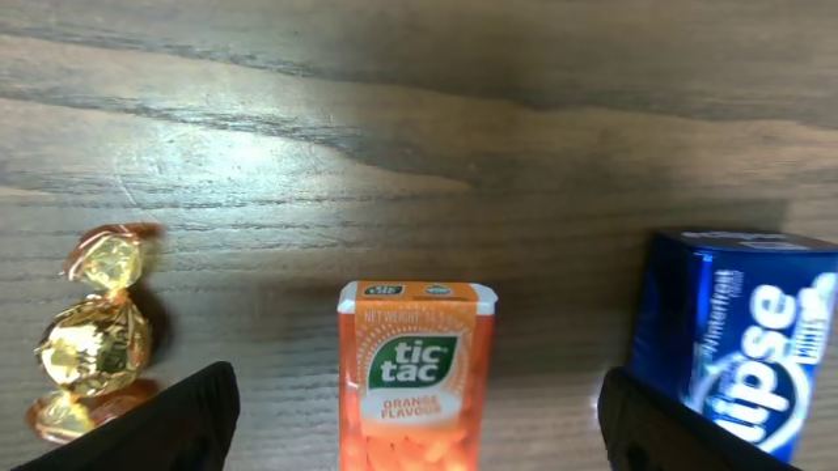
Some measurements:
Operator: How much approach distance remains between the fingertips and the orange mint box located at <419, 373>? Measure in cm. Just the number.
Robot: 0.5
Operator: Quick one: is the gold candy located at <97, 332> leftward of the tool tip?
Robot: Yes.
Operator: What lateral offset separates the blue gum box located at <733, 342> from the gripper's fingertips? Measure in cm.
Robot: 7.6 to the right
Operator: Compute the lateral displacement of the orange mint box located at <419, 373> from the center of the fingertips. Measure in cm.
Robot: 0.2 to the right
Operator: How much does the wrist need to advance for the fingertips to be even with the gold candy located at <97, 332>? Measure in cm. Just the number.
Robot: 0.5
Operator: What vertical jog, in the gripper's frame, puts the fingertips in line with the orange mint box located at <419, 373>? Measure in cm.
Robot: 0.1 up
